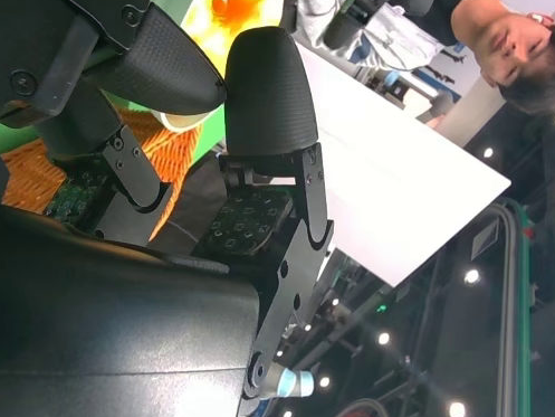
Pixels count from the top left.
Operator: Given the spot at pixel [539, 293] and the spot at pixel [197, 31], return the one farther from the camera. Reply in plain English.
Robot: The spot at pixel [539, 293] is further.
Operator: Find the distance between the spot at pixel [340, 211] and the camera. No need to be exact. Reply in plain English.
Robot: Roughly 3.1 m from the viewpoint.
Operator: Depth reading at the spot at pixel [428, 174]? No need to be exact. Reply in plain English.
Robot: Roughly 2.8 m.
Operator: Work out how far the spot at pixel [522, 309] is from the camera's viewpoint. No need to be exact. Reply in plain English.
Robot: 3.8 m.
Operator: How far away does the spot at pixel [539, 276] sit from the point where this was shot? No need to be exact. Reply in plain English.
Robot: The depth is 4.2 m.
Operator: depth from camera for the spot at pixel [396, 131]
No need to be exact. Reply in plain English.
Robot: Its depth is about 2.7 m.
